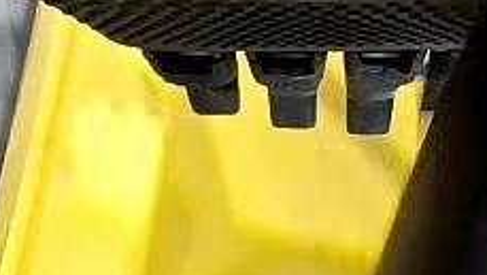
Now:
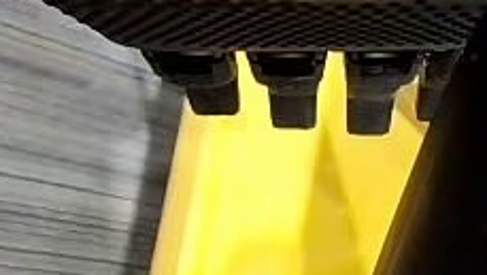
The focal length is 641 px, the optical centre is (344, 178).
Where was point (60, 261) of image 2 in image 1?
out of view
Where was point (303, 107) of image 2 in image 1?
on the gripper
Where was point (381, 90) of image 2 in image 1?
on the gripper
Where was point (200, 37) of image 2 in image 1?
on the gripper
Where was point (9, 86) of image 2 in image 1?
out of view
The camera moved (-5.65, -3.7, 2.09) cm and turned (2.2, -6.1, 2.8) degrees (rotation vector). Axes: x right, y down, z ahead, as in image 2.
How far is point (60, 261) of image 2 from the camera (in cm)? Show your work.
Same point in image 1: out of view, so can't triangulate
Depth by eye ≈ 58.7 cm
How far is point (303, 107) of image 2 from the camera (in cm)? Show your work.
Same point in image 1: it moves with the camera, so can't triangulate
Depth by eye ≈ 17.5 cm
